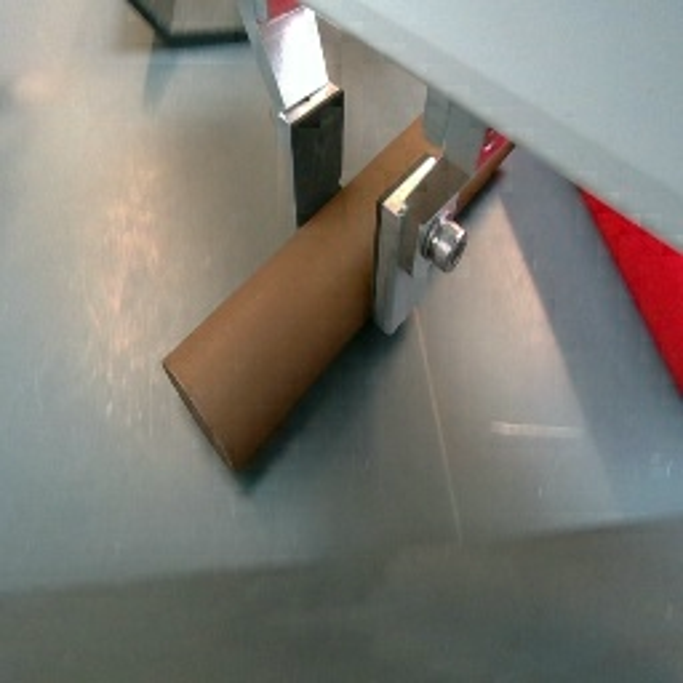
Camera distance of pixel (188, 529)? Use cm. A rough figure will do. 12
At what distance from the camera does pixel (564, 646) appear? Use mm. 80
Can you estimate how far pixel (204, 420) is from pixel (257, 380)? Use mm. 17
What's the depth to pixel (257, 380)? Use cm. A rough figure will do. 12
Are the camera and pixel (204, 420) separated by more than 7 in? no
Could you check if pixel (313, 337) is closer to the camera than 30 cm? yes
